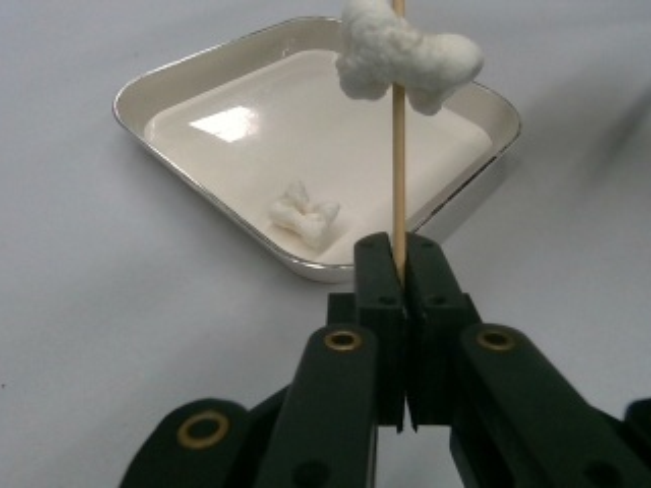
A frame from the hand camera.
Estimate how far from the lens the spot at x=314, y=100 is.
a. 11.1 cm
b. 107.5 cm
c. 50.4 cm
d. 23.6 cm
d.
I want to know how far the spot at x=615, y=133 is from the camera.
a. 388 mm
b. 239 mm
b.
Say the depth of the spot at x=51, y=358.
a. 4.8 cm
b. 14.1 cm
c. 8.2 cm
b.
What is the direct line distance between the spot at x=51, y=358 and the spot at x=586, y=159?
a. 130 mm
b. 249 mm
b.
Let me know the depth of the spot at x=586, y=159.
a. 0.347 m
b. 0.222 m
b.
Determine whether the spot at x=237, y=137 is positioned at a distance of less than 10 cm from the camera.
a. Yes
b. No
b.
